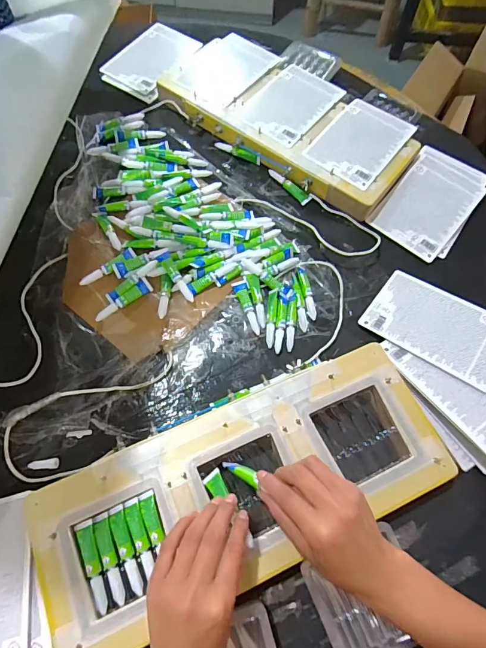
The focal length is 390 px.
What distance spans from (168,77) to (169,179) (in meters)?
0.213

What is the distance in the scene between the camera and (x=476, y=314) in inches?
20.15

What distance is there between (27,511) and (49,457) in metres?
0.063

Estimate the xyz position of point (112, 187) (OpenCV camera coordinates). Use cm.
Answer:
(-20.2, -21.0, 59.8)

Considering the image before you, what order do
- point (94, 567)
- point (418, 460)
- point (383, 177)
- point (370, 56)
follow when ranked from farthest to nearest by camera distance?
point (370, 56) > point (383, 177) > point (418, 460) > point (94, 567)

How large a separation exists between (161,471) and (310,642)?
0.222 metres

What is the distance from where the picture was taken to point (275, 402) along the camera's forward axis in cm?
44.3

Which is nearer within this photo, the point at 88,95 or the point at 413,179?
the point at 413,179

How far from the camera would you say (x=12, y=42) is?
0.433m

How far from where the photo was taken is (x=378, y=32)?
2.011 metres

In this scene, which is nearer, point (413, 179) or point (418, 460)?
point (418, 460)

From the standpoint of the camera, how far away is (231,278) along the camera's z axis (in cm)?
53.6

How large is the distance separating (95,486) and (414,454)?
340 mm

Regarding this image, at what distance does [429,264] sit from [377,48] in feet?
6.688

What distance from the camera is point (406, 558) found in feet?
1.102

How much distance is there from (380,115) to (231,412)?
53.7 centimetres

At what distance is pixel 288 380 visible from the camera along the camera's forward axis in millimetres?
453

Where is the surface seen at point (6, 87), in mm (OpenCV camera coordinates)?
(-253, -253, 415)

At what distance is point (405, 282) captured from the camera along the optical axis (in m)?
0.543

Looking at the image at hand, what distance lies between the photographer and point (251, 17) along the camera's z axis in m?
2.106

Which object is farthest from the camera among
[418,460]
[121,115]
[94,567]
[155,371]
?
[121,115]

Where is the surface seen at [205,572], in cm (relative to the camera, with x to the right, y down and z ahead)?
(-2.9, 19.5, 30.4)

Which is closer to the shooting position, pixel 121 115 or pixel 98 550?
pixel 98 550
